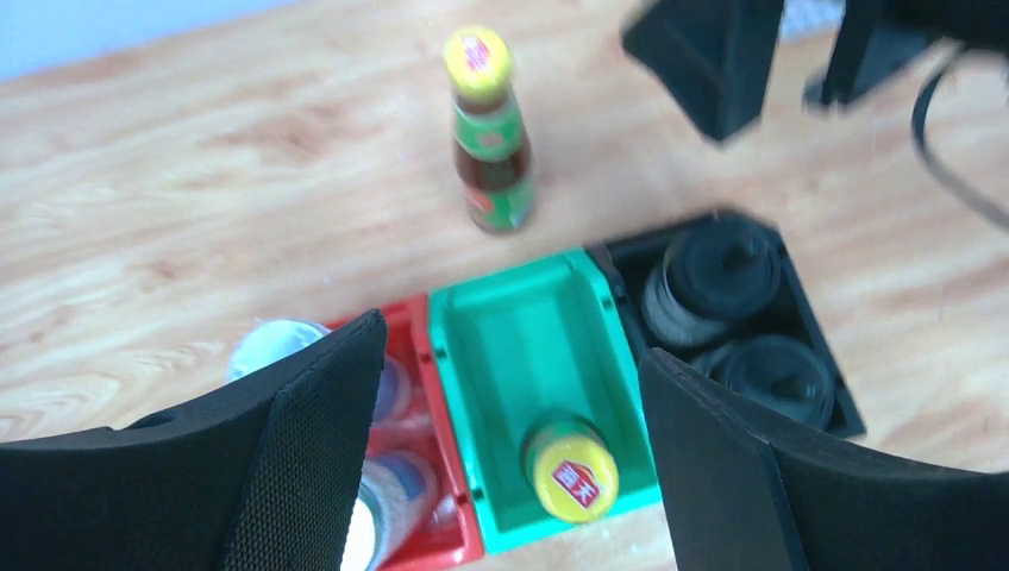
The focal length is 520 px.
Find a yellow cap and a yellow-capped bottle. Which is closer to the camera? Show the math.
Yellow cap: pixel (477, 56), depth ≈ 25.2 cm
Yellow-capped bottle: pixel (492, 137), depth ≈ 29.2 cm
Depths: 25.2 < 29.2
Closer to the camera: yellow cap
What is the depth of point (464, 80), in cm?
25.1
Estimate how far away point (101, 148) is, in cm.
46.5
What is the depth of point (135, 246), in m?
0.440
